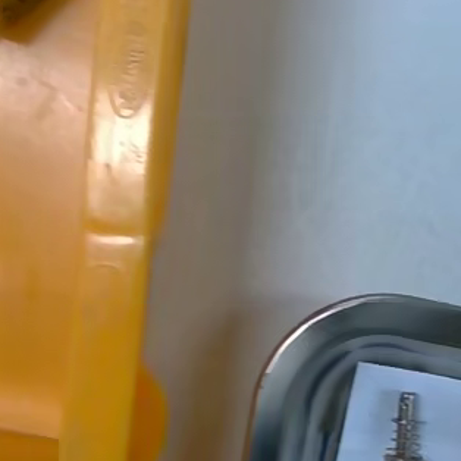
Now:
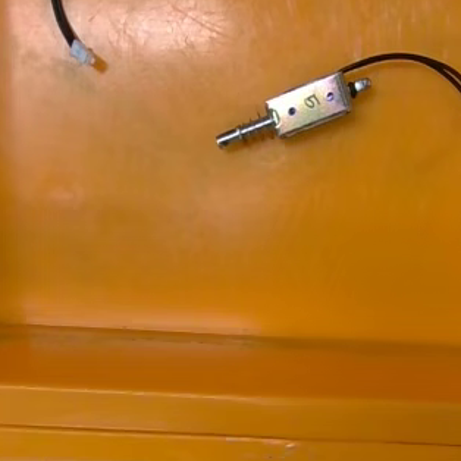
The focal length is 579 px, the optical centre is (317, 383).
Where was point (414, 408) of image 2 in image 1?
out of view
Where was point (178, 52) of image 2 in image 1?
out of view
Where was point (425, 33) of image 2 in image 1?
out of view
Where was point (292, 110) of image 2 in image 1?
out of view
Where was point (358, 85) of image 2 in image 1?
out of view
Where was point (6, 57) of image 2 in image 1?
out of view
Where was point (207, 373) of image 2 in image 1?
out of view
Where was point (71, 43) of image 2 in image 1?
out of view
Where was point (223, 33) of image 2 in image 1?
out of view
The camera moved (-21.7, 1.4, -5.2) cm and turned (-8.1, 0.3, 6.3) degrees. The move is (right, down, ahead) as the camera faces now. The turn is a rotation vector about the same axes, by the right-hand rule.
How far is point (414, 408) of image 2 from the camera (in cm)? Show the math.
Match in image 1: out of view, so can't triangulate
Estimated depth: about 19.6 cm
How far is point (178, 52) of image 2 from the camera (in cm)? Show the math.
Match in image 1: out of view, so can't triangulate
Estimated depth: about 21.8 cm
